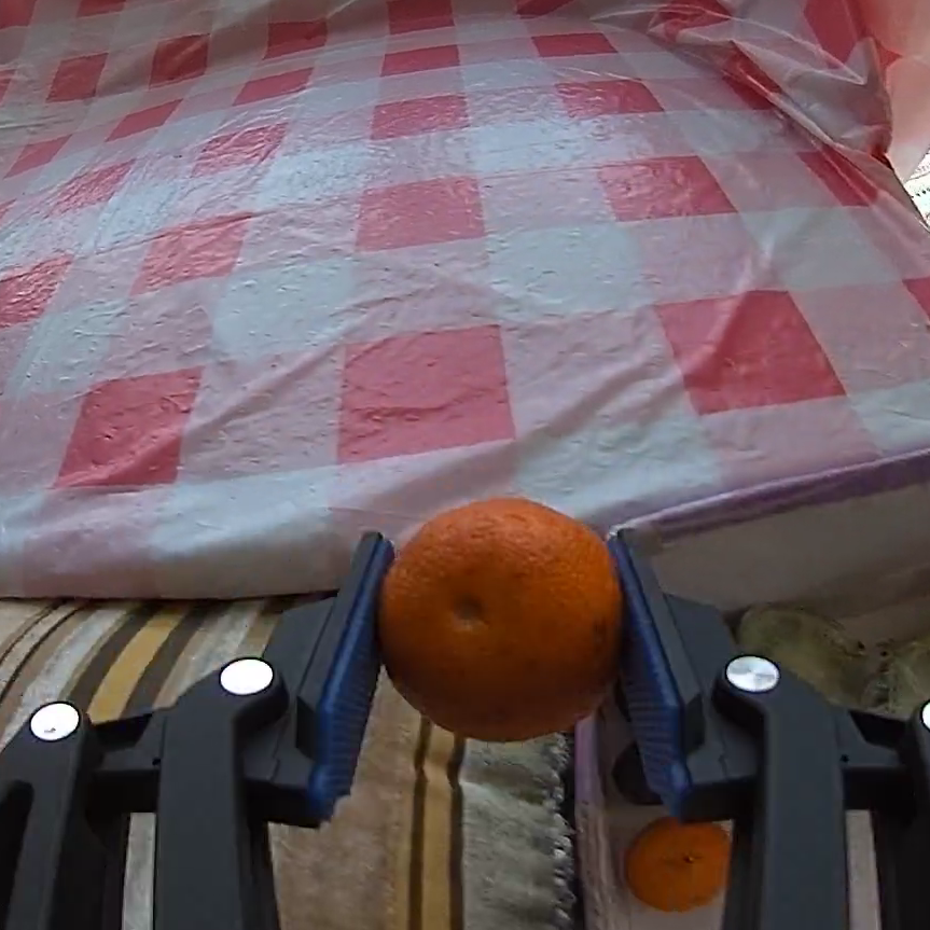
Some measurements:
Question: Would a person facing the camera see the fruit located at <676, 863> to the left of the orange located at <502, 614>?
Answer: Yes

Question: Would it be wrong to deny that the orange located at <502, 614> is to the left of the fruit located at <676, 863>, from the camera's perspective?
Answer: Yes

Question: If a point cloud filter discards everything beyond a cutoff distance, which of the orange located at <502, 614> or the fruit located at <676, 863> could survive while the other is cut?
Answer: The orange

